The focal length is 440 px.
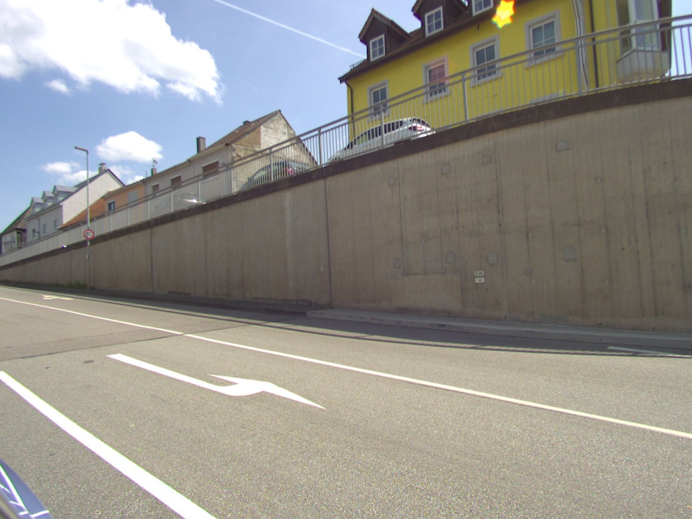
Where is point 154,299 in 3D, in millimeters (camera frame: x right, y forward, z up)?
(-8273, 18961, -1665)

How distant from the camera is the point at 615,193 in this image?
8690 millimetres

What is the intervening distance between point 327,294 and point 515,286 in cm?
558

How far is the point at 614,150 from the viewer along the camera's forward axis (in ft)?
28.7

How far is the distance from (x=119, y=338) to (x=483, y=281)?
317 inches

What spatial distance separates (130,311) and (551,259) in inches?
530

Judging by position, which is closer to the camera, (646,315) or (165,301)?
(646,315)

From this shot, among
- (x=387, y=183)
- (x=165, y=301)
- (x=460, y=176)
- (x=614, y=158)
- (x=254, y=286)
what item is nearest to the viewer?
(x=614, y=158)

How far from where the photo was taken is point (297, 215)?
1410 cm

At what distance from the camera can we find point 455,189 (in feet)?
34.4

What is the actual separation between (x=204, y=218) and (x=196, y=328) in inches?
328

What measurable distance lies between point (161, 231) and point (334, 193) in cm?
1122

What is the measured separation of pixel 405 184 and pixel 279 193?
504 centimetres

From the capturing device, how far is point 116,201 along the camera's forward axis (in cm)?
4219

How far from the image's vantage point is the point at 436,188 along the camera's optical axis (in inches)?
424

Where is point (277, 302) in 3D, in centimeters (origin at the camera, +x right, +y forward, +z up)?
(-229, 1467, -141)

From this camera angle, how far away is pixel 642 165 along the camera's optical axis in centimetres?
854

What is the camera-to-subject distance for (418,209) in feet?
36.5

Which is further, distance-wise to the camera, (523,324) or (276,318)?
(276,318)

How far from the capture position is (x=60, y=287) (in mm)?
30318

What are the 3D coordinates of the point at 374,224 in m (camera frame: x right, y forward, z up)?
(0.80, 12.01, 0.94)

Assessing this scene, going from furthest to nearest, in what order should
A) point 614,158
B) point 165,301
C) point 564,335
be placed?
point 165,301 > point 614,158 > point 564,335
